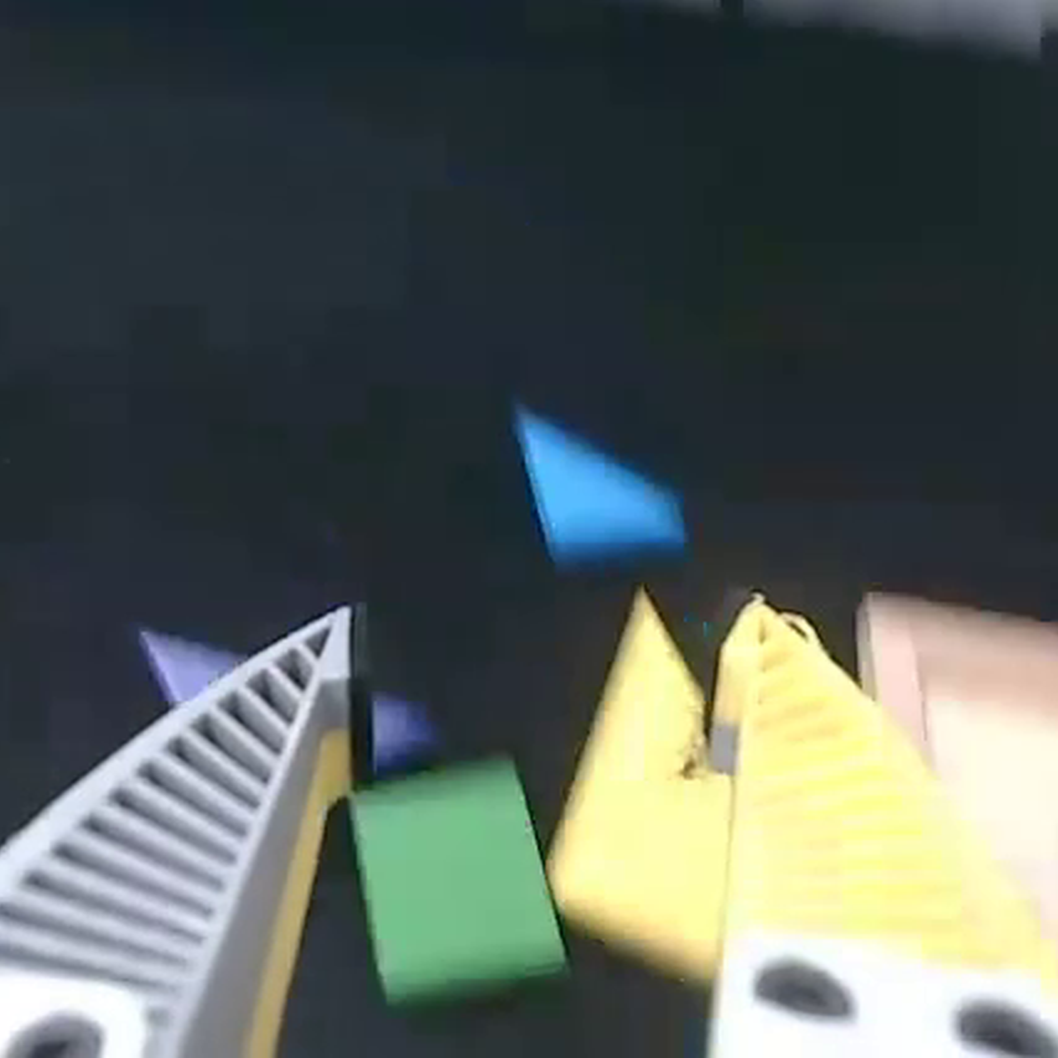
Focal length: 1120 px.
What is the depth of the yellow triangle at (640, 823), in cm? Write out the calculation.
Real span: about 7.8 cm
Endpoints: (629, 952), (659, 619)
Span in pixels = sqrt((659 - 629)^2 + (952 - 619)^2) = 334 px
Depth = focal length * real span / span in pixels = 1120 * 7.8 / 334 = 26.2 cm
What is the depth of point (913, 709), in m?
0.26
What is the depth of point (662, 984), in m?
0.23
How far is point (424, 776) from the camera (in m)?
0.25
